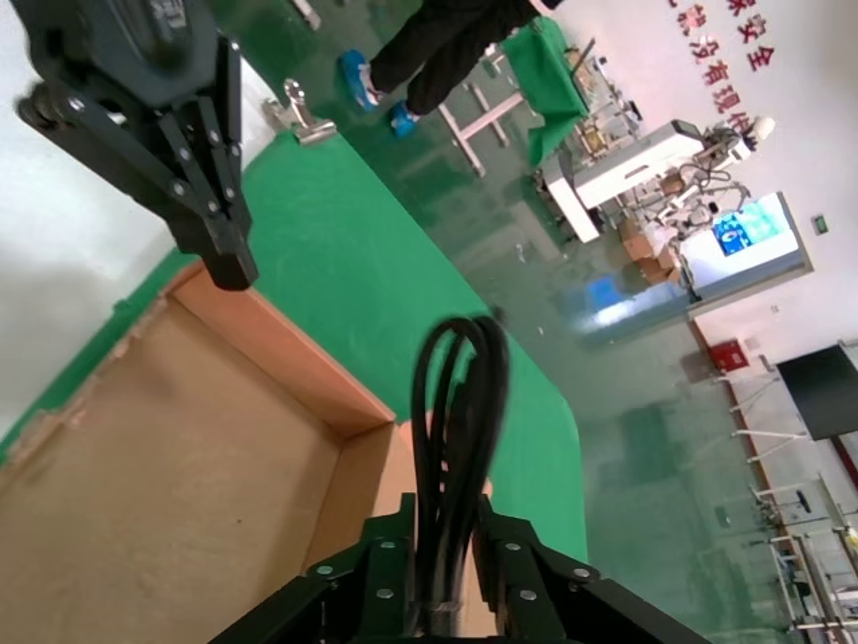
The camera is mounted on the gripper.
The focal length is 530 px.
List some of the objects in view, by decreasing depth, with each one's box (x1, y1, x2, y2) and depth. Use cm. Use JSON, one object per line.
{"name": "red box", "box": [709, 339, 749, 372], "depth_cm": 592.4}
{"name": "brown cardboard box", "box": [637, 258, 681, 286], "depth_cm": 583.7}
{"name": "brown cardboard box", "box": [657, 246, 677, 271], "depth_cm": 578.2}
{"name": "brown cardboard box", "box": [618, 219, 654, 262], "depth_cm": 572.2}
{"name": "black television screen", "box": [778, 346, 858, 440], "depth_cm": 517.5}
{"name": "green cloth", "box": [503, 16, 589, 166], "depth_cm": 286.8}
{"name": "blue shoe", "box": [390, 101, 420, 138], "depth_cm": 282.5}
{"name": "blue shoe", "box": [339, 50, 383, 113], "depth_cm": 257.2}
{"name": "metal clamp", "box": [261, 79, 338, 146], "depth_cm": 54.9}
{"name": "green cloth", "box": [244, 134, 586, 558], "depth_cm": 51.5}
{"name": "brown cardboard box", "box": [0, 268, 414, 644], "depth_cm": 32.9}

